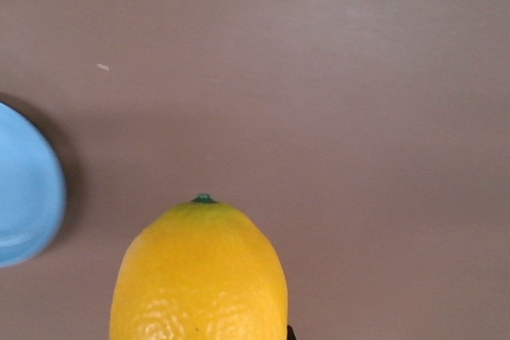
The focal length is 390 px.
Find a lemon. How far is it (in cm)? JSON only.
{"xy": [200, 306], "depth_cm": 10.8}
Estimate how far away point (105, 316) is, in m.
0.501
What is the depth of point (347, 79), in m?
0.405
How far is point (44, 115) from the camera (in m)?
0.412
